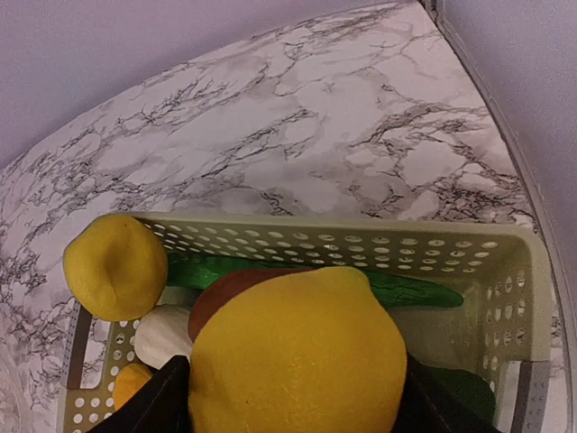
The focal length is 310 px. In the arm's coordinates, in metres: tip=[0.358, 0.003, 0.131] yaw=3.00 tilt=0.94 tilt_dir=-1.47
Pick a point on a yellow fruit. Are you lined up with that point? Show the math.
Yellow fruit: at (301, 355)
Going straight down, the gripper lands at: (284, 371)
Gap right in the picture ≈ 0.013 m
Gap up in the picture ≈ 0.006 m
Picture right, in the arm's axes = (cos(yaw), sin(yaw)) = (cos(3.00), sin(3.00)) = (-0.990, 0.141)
Picture up, in the arm's axes = (-sin(yaw), cos(yaw)) = (-0.141, -0.990)
Move = gap right × picture right + gap up × picture up = 0.013 × (-0.990, 0.141) + 0.006 × (-0.141, -0.990) = (-0.014, -0.004) m
Goal = tip + move = (0.358, 0.003) + (-0.014, -0.004) = (0.344, -0.001) m
Length of the move = √((-0.014)² + (-0.004)²) = 0.015 m
Lined up (within 0.02 m)? 0.015 < 0.02, so yes
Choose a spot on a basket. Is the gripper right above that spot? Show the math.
Basket: at (496, 265)
Going straight down, the gripper lands at: (284, 371)
Gap right in the picture ≈ 0.108 m
Gap up in the picture ≈ 0.045 m
Picture right, in the arm's axes = (cos(yaw), sin(yaw)) = (cos(3.00), sin(3.00)) = (-0.990, 0.141)
Picture up, in the arm's axes = (-sin(yaw), cos(yaw)) = (-0.141, -0.990)
Move = gap right × picture right + gap up × picture up = 0.108 × (-0.990, 0.141) + 0.045 × (-0.141, -0.990) = (-0.113, -0.029) m
Goal = tip + move = (0.358, 0.003) + (-0.113, -0.029) = (0.245, -0.026) m
Length of the move = √((-0.113)² + (-0.029)²) = 0.117 m
Lined up (within 0.02 m)? 0.117 ≥ 0.02, so no
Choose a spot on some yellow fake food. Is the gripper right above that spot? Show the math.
Yellow fake food: at (132, 378)
Going straight down, the gripper lands at: (284, 371)
Gap right in the picture ≈ -0.151 m
Gap up in the picture ≈ -0.022 m
Picture right, in the arm's axes = (cos(yaw), sin(yaw)) = (cos(3.00), sin(3.00)) = (-0.990, 0.141)
Picture up, in the arm's axes = (-sin(yaw), cos(yaw)) = (-0.141, -0.990)
Move = gap right × picture right + gap up × picture up = -0.151 × (-0.990, 0.141) + (-0.022) × (-0.141, -0.990) = (0.153, 0.000) m
Goal = tip + move = (0.358, 0.003) + (0.153, 0.000) = (0.511, 0.003) m
Length of the move = √(0.153² + 0.000²) = 0.153 m
Lined up (within 0.02 m)? 0.153 ≥ 0.02, so no
